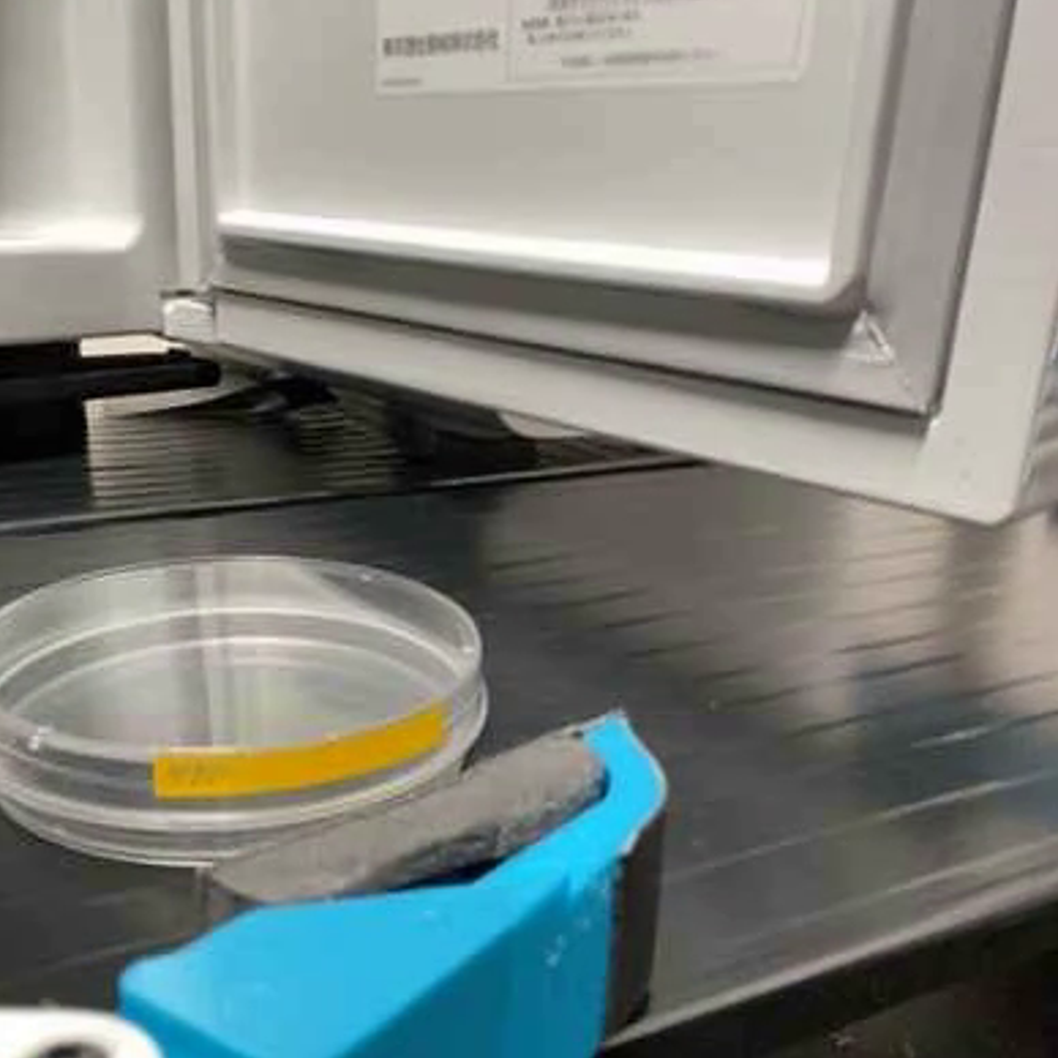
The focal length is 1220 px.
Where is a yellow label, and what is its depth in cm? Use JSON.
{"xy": [186, 775], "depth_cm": 19.5}
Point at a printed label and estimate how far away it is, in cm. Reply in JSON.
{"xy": [454, 28], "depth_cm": 35.7}
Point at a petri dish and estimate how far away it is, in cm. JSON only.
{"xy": [192, 710], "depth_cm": 24.5}
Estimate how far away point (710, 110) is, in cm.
29.8
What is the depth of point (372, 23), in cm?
38.4
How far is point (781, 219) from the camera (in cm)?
28.8
